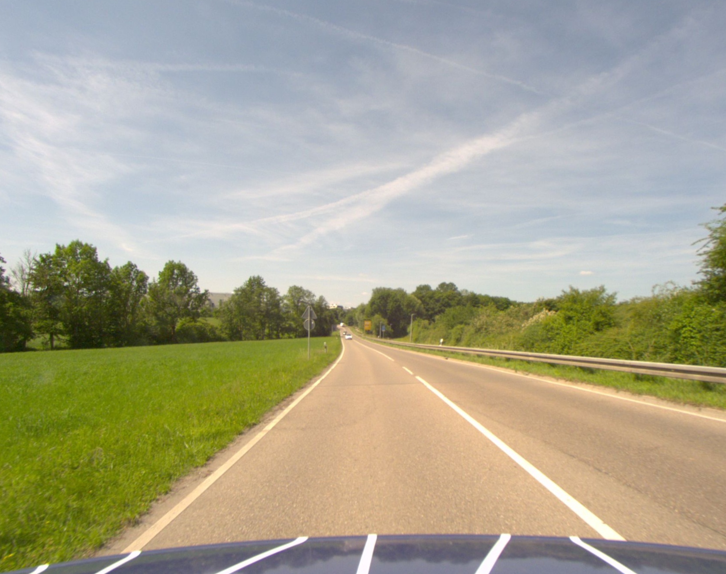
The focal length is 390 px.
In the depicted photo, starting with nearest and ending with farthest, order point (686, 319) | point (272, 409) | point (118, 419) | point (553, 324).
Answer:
point (118, 419) → point (272, 409) → point (686, 319) → point (553, 324)

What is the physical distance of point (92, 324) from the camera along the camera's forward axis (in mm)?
66512

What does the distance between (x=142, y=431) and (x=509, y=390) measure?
8.92 meters

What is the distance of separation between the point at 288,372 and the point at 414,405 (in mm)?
8067

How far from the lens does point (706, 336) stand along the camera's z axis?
40.6 ft

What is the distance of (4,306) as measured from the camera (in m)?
49.2

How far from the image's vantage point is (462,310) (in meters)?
49.0

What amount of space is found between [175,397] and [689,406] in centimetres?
1122

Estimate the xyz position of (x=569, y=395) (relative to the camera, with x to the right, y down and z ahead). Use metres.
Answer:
(5.26, 2.75, 9.58)

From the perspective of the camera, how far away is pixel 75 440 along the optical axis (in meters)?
5.78

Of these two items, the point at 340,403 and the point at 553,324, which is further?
the point at 553,324

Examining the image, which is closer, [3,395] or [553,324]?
[3,395]

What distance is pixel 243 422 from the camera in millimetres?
7080

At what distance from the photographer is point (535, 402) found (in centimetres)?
864

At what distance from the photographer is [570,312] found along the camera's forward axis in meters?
20.5

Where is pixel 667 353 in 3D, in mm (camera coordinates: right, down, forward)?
(11336, 2468, 14147)

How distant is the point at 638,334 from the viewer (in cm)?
1604

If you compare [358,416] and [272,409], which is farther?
[272,409]

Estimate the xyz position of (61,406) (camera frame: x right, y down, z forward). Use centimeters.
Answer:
(-666, 266, 862)

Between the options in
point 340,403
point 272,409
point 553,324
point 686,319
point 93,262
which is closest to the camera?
point 272,409

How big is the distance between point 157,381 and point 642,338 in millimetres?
18615

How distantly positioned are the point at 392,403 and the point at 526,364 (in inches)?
347

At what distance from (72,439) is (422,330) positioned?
54762 mm
